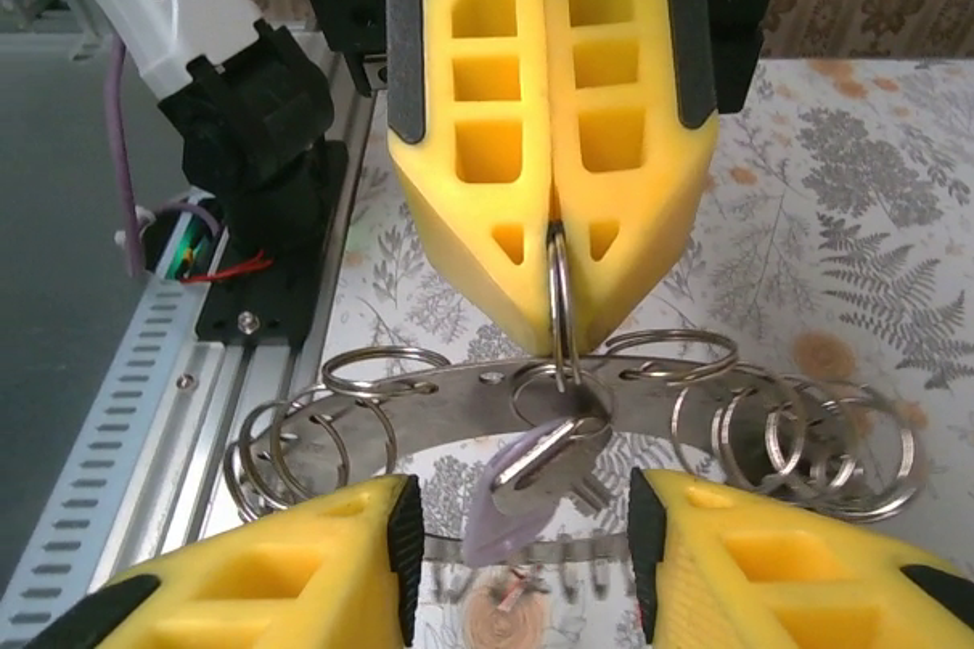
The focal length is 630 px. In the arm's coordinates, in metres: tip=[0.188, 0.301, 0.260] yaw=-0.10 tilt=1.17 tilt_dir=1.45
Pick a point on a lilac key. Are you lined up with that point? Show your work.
Lilac key: pixel (531, 465)
Where the gripper would land if lowered vertically: below the picture
Gap right in the picture ≈ 0.002 m
Gap up in the picture ≈ 0.010 m
Picture right, in the arm's axes = (cos(yaw), sin(yaw)) = (cos(-0.10), sin(-0.10)) = (0.995, -0.100)
Picture up, in the arm's axes = (-sin(yaw), cos(yaw)) = (0.100, 0.995)
Move = gap right × picture right + gap up × picture up = 0.002 × (0.995, -0.100) + 0.010 × (0.100, 0.995) = (0.003, 0.010) m
New position = tip + move = (0.188, 0.301) + (0.003, 0.010) = (0.191, 0.311) m
Length of the move = √(0.003² + 0.010²) = 0.010 m
Lined up (within 0.02 m)? 0.010 < 0.02, so yes
